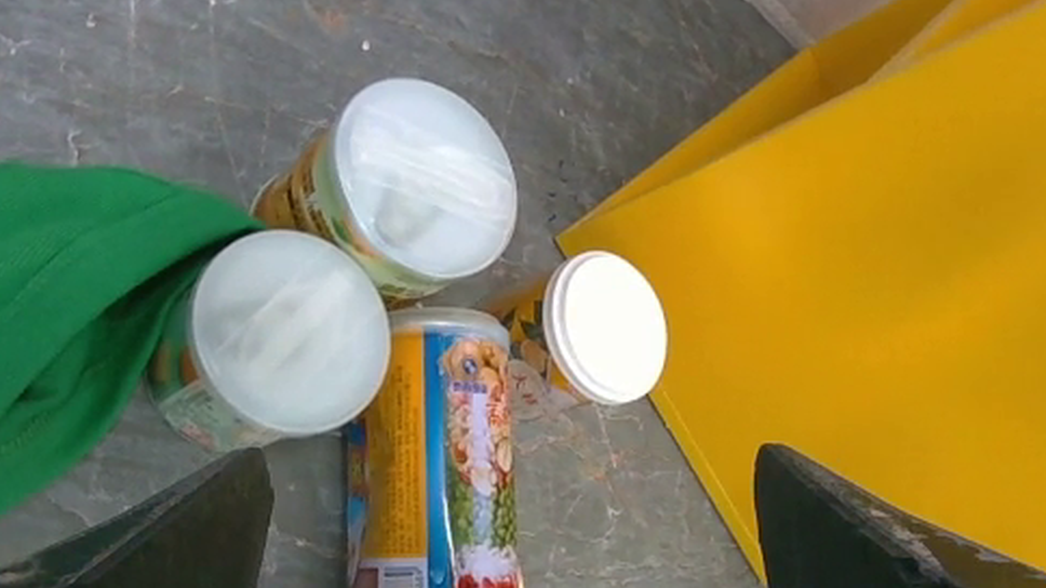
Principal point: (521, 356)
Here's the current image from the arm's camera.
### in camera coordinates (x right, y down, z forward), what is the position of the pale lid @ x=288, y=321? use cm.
(-7.5, -1.2, 27.2)

